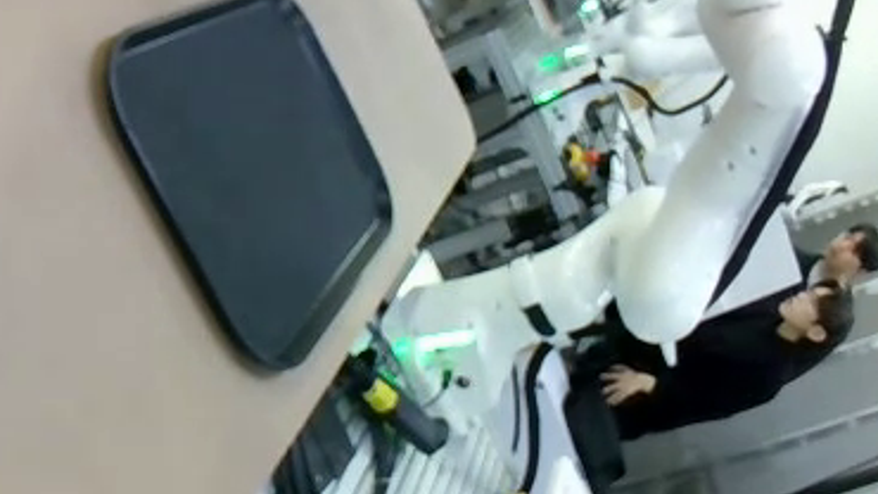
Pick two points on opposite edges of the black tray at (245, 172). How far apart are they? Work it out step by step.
True span ~ 26.6 cm
Opposite edges: (182, 16), (334, 319)
Span in the image = sqrt((334 - 182)**2 + (319 - 16)**2) = 339 px
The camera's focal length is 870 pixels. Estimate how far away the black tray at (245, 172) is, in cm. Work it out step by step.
Distance from the camera = focal length * true span / span in the image = 870 * 26.6 / 339 = 68.3 cm
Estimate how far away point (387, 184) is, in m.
0.891
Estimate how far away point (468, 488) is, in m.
1.184
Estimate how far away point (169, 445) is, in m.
0.494
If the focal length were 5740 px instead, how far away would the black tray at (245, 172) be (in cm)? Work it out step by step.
Distance from the camera = focal length * true span / span in the image = 5740 * 26.6 / 339 = 450.4 cm
